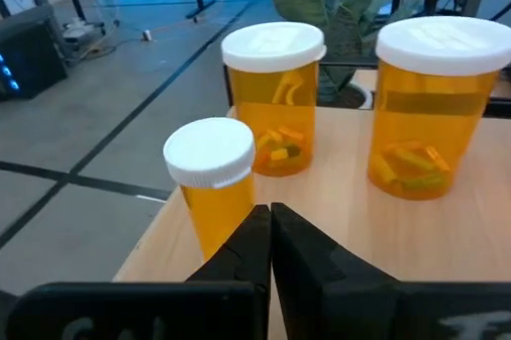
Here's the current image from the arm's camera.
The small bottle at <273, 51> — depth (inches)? 5.3 inches
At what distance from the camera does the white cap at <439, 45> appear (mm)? 113 millimetres
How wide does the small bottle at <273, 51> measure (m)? 0.038 metres
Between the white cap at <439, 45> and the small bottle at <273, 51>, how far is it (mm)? 60 millimetres
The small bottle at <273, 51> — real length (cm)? 7.4 centimetres
